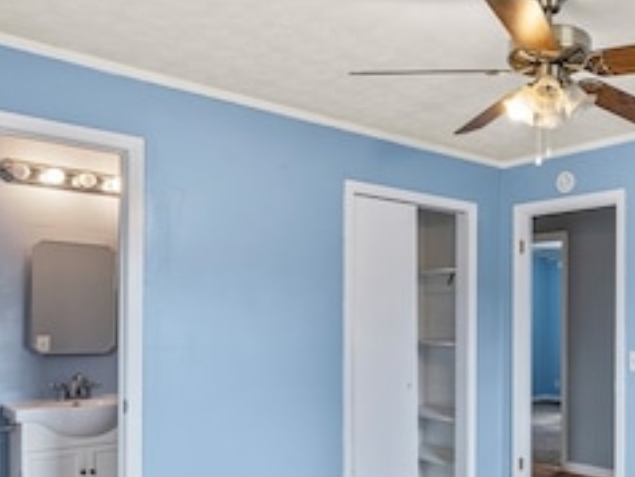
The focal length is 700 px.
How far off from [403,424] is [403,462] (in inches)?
9.1

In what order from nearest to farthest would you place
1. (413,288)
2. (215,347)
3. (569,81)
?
(569,81)
(215,347)
(413,288)

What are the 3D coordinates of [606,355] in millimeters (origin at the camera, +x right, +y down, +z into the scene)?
(2461, 977, 5543)

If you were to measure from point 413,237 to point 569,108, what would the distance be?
2.11 m

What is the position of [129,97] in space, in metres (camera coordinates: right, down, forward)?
(-0.77, -0.60, 3.62)

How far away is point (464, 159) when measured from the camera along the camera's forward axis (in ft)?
15.4

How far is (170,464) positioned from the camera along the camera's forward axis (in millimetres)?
3511

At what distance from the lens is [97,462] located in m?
4.11

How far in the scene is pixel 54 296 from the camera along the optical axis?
179 inches

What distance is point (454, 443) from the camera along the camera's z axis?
4752mm

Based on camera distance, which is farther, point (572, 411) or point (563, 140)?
point (572, 411)

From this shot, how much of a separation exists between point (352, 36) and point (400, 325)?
6.30 feet

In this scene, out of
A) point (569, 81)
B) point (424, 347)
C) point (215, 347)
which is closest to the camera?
point (569, 81)

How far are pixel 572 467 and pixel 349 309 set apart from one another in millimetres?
3037

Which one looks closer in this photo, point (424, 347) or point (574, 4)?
point (574, 4)

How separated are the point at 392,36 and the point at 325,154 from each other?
128 centimetres

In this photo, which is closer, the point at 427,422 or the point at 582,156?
the point at 582,156

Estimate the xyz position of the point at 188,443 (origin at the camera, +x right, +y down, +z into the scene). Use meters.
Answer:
(-0.58, 1.00, 3.57)

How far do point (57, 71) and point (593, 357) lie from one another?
438 cm

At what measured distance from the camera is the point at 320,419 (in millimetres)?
3947

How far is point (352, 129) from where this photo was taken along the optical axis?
4204 mm

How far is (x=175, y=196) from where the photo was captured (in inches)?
145

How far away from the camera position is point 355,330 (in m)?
4.13
